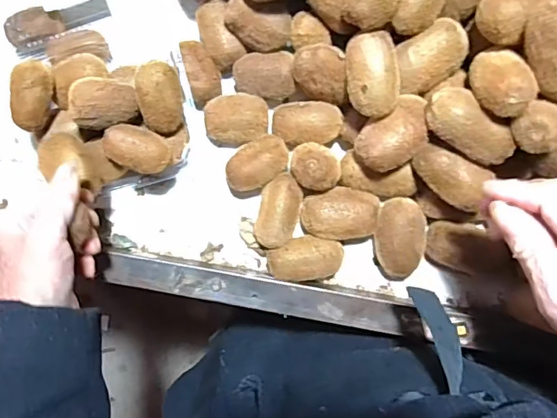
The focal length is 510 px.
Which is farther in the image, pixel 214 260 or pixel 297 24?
pixel 214 260

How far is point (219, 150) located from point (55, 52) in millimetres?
180

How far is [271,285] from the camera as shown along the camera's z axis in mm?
467

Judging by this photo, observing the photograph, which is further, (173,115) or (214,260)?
(214,260)

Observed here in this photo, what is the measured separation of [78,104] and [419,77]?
0.279 m

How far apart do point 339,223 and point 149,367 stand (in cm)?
101.0

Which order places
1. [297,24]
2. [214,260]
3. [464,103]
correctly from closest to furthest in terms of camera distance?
[464,103]
[297,24]
[214,260]

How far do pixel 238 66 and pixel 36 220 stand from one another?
21.6cm

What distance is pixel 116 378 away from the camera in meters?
1.286

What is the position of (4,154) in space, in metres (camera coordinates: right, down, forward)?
(-0.288, -0.057, 0.498)

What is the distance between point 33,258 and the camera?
0.330m

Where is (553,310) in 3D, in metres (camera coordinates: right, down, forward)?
(0.156, 0.058, 0.313)

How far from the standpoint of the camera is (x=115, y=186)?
48.4cm

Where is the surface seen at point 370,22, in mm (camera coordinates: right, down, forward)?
(66, -140, 387)

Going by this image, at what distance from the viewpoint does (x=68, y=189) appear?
0.358 meters

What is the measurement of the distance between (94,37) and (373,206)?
0.301 meters

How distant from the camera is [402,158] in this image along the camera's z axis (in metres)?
0.416

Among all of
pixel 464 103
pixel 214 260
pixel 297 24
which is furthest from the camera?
pixel 214 260

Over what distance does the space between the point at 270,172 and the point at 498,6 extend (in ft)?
0.692

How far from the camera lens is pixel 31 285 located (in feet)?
1.084

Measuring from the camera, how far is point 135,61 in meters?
0.477

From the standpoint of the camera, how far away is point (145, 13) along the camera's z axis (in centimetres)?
48.1
